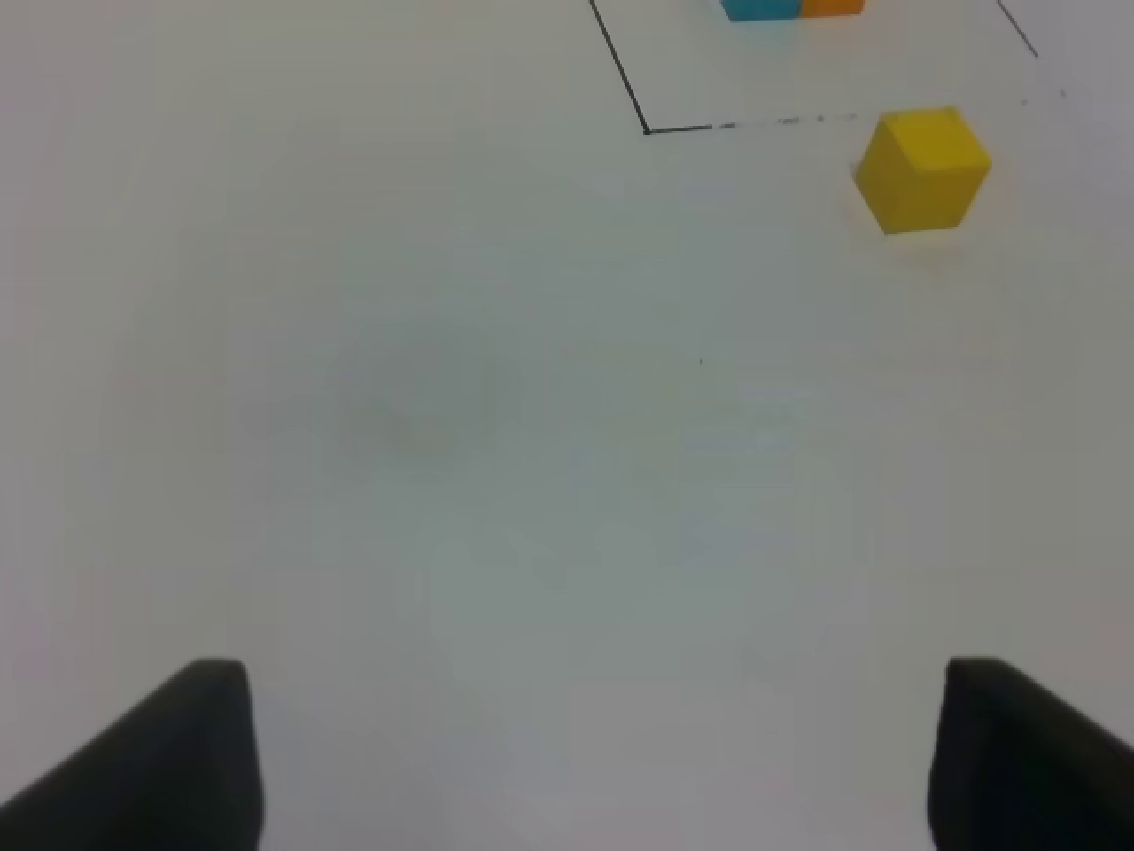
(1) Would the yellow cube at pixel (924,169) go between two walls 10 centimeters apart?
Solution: yes
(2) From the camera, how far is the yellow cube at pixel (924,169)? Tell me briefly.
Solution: About 46.2 centimeters from the camera.
